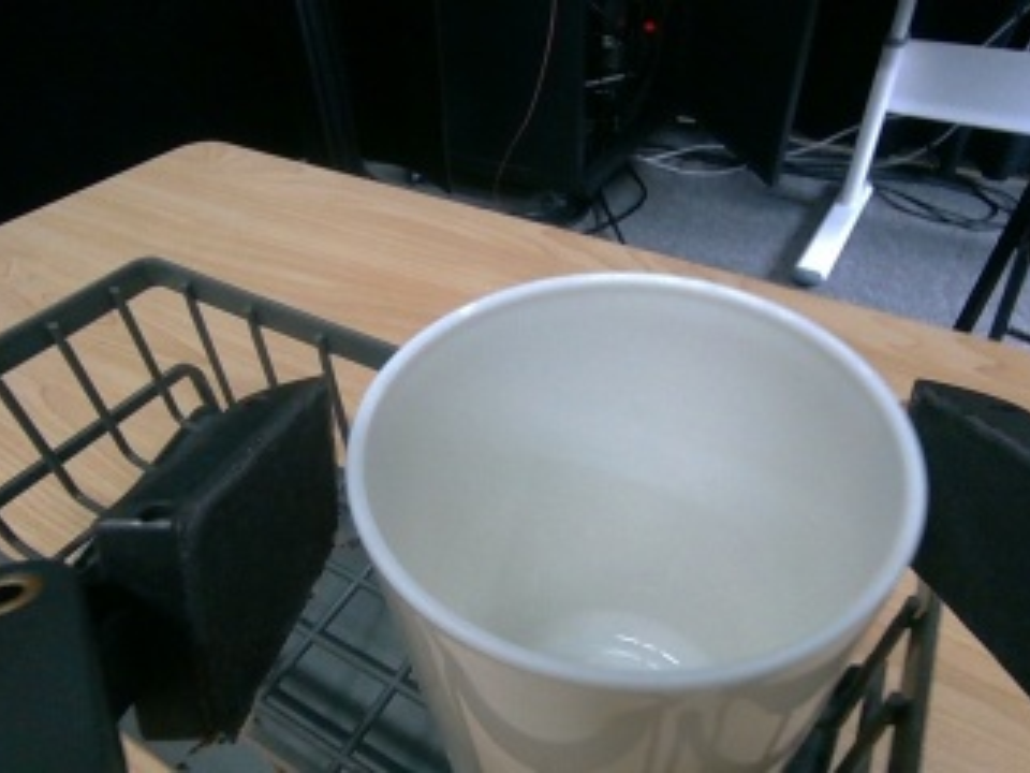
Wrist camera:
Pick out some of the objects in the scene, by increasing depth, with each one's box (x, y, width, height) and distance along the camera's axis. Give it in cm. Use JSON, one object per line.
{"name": "black computer tower", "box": [438, 0, 235, 196], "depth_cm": 140.4}
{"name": "black computer tower", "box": [676, 0, 142, 184], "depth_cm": 158.6}

